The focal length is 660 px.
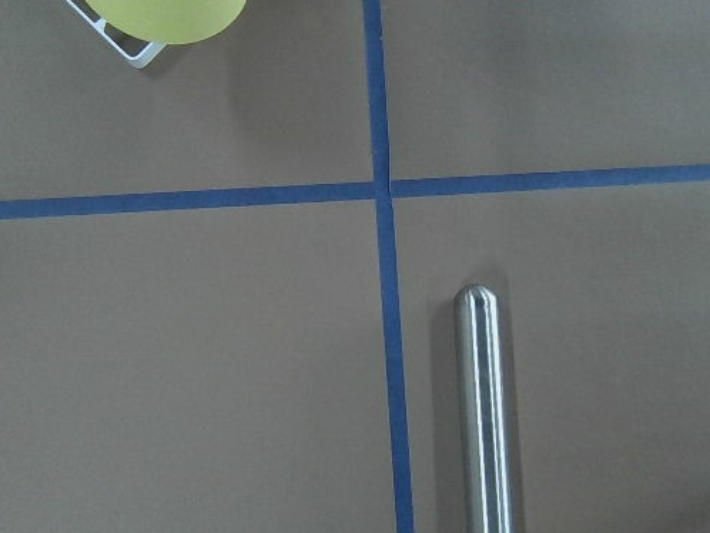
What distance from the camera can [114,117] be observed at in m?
0.359

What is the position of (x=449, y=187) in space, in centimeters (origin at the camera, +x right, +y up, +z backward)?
(5.3, 4.4, -37.6)

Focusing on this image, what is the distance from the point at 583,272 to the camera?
0.382 m

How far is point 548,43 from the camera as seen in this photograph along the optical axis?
0.385 meters

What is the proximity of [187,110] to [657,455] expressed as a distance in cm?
33.1

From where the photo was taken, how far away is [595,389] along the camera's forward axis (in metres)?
0.380

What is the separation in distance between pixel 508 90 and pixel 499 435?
19.4 cm

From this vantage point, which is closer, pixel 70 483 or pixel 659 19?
pixel 70 483

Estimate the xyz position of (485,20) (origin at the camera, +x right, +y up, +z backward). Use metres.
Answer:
(0.073, 0.139, -0.382)

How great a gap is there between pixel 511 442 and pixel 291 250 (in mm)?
165

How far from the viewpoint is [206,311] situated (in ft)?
1.181

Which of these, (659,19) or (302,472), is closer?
(302,472)

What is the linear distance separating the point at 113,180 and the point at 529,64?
0.789 feet

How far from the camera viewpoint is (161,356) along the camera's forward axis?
0.357 meters

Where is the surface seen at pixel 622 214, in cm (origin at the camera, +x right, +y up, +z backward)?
(15.4, 3.0, -38.6)

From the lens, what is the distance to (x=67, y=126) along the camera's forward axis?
35.7cm

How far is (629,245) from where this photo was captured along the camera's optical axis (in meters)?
0.385

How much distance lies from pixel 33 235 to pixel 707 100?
1.272ft

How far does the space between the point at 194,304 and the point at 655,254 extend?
0.865 ft

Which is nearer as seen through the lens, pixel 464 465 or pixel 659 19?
pixel 464 465

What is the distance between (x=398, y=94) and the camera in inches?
14.77
